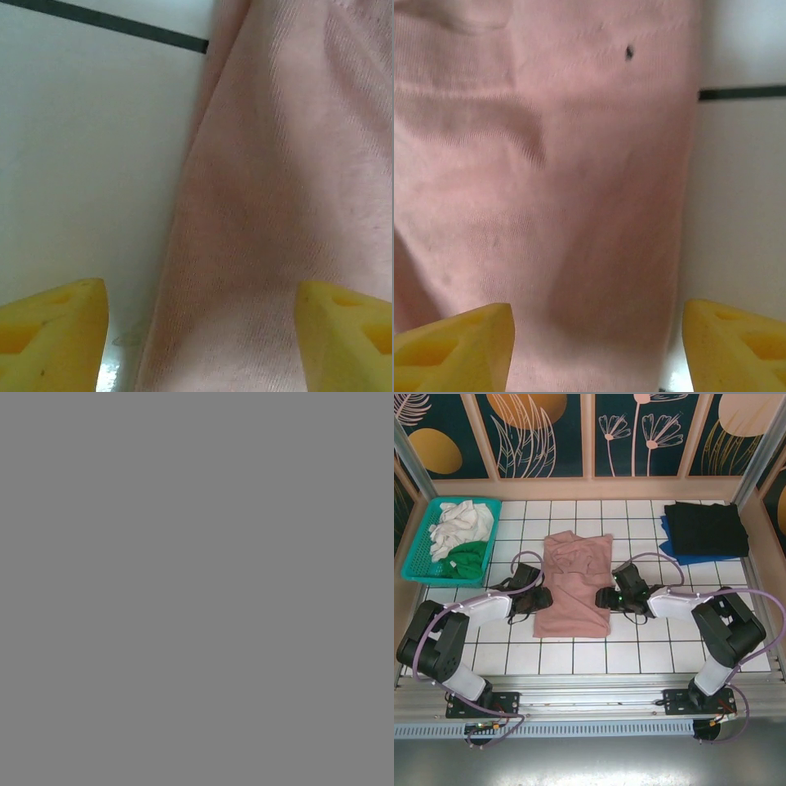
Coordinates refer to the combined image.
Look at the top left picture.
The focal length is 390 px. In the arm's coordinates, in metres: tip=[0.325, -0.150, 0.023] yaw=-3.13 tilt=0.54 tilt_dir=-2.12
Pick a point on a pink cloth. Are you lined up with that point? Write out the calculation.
Pink cloth: at (355, 115)
Going straight down, the gripper lands at: (187, 283)
Error right in the image ≈ 0.052 m
Error up in the image ≈ 0.045 m
Image right, in the arm's axes = (cos(yaw), sin(yaw)) = (cos(-3.13), sin(-3.13)) = (-1.000, -0.012)
Image up, in the arm's axes = (-sin(yaw), cos(yaw)) = (0.012, -1.000)
Move = error right × image right + error up × image up = 0.052 × (-1.000, -0.012) + 0.045 × (0.012, -1.000) = (-0.051, -0.046) m
Goal = tip + move = (0.325, -0.150) + (-0.051, -0.046) = (0.274, -0.196) m
Length of the move = √((-0.051)² + (-0.046)²) = 0.069 m
Lined up (within 0.02 m)? 0.069 ≥ 0.02, so no
